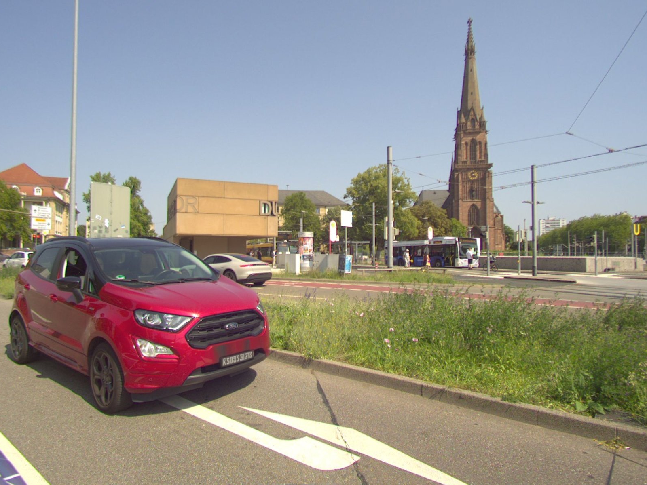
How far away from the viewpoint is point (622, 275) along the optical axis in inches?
1333

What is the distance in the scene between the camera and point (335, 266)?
21.4 m

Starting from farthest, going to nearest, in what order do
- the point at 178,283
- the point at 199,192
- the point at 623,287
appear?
the point at 199,192 → the point at 623,287 → the point at 178,283

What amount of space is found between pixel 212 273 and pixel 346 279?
14610mm

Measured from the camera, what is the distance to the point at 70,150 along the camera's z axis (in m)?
12.5

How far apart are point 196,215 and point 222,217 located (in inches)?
87.7

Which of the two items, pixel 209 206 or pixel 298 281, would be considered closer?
pixel 298 281

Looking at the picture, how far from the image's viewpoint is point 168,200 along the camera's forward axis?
139 ft

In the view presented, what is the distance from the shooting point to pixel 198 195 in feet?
113

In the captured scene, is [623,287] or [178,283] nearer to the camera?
[178,283]

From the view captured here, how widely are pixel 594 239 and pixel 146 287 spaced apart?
37.7 meters

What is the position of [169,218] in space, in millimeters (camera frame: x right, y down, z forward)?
(-16453, -2470, 41871)

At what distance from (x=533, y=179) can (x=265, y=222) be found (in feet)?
70.5

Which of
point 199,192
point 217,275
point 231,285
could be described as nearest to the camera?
point 231,285

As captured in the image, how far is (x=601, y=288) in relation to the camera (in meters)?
19.3

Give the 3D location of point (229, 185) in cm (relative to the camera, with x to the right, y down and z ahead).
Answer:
(-844, -493, 3555)

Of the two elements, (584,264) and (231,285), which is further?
(584,264)

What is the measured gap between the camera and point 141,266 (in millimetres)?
5240

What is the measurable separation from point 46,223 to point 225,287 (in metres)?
45.5

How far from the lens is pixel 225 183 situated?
35343 mm

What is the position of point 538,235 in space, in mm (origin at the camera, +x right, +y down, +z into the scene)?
(13940, -452, 27323)

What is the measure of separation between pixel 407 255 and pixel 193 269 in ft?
114

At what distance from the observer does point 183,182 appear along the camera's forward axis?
3386 centimetres
